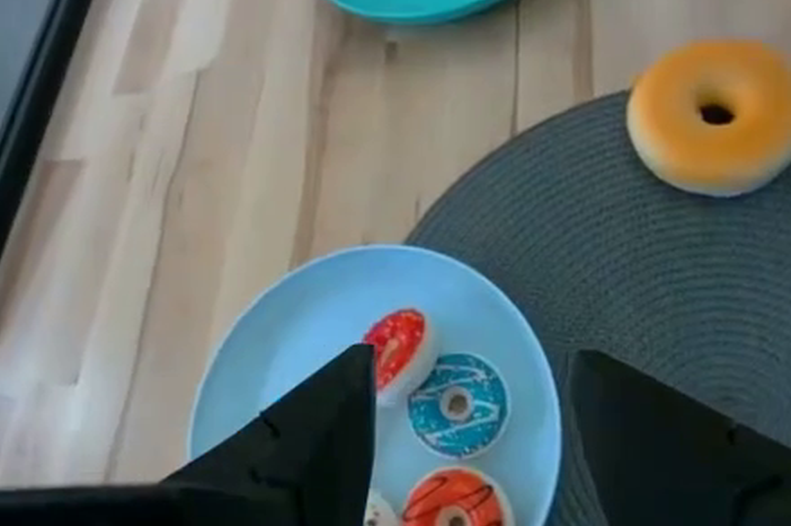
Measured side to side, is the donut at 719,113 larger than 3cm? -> Yes
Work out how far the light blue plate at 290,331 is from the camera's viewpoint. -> 31.5cm
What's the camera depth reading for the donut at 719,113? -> 28.4cm
